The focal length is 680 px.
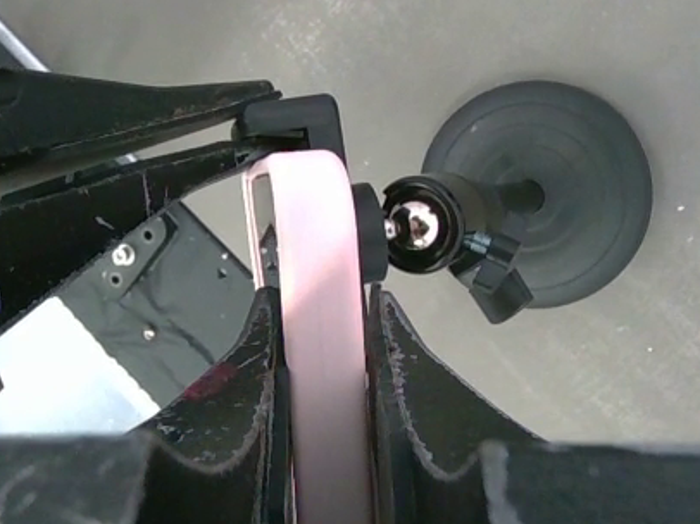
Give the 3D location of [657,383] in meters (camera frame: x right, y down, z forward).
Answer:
(0.157, 0.062, 0.345)

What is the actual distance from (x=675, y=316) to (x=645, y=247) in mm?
38

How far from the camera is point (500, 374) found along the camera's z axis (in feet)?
1.221

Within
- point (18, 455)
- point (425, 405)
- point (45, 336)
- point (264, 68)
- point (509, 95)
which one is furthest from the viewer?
point (45, 336)

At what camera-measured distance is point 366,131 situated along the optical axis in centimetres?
36.5

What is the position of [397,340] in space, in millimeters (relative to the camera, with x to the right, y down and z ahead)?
(8, 12, 110)

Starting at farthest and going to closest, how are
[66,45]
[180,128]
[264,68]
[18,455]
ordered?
[66,45] → [264,68] → [180,128] → [18,455]

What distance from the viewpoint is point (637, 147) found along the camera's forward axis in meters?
0.313

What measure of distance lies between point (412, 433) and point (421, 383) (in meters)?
0.018

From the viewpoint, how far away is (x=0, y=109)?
4.38 inches

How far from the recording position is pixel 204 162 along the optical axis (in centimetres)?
14.9

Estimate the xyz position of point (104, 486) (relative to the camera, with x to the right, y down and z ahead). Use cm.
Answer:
(-1.2, 1.1, 3.4)

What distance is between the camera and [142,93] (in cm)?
13.7

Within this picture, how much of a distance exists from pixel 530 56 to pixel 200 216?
0.699ft

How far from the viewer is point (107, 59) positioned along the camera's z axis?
16.13 inches

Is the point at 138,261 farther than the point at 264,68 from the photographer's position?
Yes

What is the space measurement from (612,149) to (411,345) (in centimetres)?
24.5

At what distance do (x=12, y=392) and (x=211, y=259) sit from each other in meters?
0.199

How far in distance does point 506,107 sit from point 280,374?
0.262 m

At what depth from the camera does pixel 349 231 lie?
3.91 inches

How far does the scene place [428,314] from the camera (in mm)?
378

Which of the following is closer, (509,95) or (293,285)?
(293,285)

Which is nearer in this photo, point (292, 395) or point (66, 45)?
point (292, 395)
